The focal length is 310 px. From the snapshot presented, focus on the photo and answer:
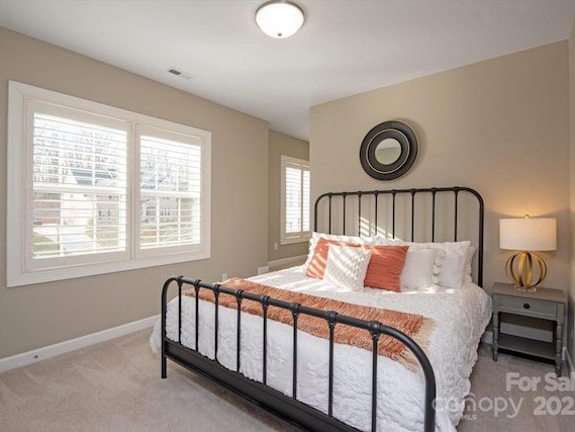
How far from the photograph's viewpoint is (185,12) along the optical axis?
2.22 meters

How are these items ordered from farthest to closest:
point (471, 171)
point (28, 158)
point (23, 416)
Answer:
point (471, 171)
point (28, 158)
point (23, 416)

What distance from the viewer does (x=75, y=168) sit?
277cm

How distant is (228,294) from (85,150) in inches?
77.0

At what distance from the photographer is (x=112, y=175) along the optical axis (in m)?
3.02

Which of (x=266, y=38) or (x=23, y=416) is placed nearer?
(x=23, y=416)

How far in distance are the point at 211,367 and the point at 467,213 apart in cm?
260

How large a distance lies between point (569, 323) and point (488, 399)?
1017 mm

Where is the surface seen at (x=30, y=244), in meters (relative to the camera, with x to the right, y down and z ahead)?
(-2.07, 0.23, 2.52)

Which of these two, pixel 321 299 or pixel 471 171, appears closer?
pixel 321 299

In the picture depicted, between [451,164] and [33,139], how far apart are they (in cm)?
370

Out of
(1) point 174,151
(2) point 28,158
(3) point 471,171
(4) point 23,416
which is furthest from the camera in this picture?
(1) point 174,151

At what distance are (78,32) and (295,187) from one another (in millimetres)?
3865

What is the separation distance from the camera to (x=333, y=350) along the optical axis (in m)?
1.47

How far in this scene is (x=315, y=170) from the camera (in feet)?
13.2

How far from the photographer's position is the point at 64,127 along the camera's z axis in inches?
107

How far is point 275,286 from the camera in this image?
257 centimetres

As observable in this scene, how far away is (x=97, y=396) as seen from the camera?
6.83 feet

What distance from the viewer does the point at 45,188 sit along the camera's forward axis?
8.52 ft

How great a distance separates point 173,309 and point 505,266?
2.82 meters

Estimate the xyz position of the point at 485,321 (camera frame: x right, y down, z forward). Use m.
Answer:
(1.64, 0.87, 2.60)

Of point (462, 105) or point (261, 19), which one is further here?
point (462, 105)

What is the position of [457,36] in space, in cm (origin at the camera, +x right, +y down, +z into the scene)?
(135, -142, 249)
